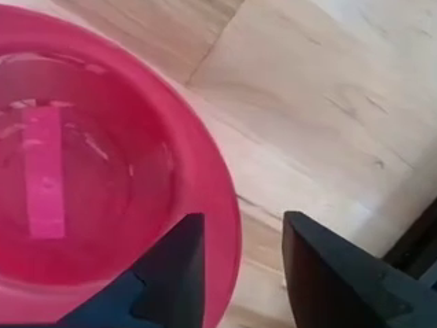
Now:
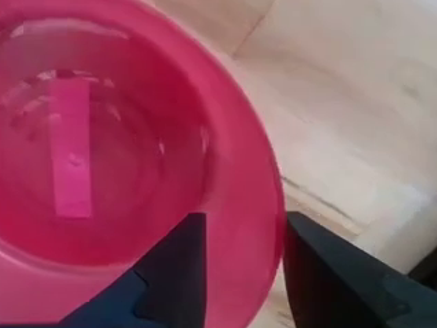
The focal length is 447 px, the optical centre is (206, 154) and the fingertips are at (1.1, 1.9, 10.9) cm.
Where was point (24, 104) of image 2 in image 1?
out of view
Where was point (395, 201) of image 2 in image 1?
[341, 213]
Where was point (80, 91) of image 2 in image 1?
[51, 118]
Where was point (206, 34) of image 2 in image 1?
[160, 65]
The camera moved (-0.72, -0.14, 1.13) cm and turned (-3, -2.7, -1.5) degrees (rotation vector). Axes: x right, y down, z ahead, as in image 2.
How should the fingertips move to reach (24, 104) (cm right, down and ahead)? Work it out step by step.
In image 1: out of view, so can't triangulate
Estimated depth ≈ 13.3 cm
Right of the camera = (x − centre x) × depth / focal length = (24 − 206) × 13.3 / 447 = -5.4 cm
Down from the camera = (y − centre y) × depth / focal length = (104 − 154) × 13.3 / 447 = -1.5 cm
Offset = (right, down, depth) − fingertips = (-5.4, -1.5, 13.3) − (1.1, 1.9, 10.9) = (-6.5, -3.4, 2.4) cm
Between the fingers? no
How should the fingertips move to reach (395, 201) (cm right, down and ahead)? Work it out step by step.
In image 1: (341, 213)
Lens distortion: small
With the camera's turn undone = (341, 213) rotated by (3, 2.7, 1.5) degrees = (362, 194)
Disparity in x = 362 − 395 = -33 px
Pixels from centre = 362 − 206 = 156 px
Depth = (focal length × move right − pixels from centre × move ahead) / disparity = (447 × (-0.72) − 156 × 1.13) / (-33) = (-321.84 − 176.28) / (-33) = -498.12 / (-33) = 15.1 cm
Right of the camera = (x − centre x) × depth / focal length = (395 − 206) × 15.1 / 447 = 6.4 cm
Down from the camera = (y − centre y) × depth / focal length = (201 − 154) × 15.1 / 447 = 1.6 cm
Offset = (right, down, depth) − fingertips = (6.4, 1.6, 15.1) − (1.1, 1.9, 10.9) = (5.3, -0.3, 4.2) cm
Between the fingers? no
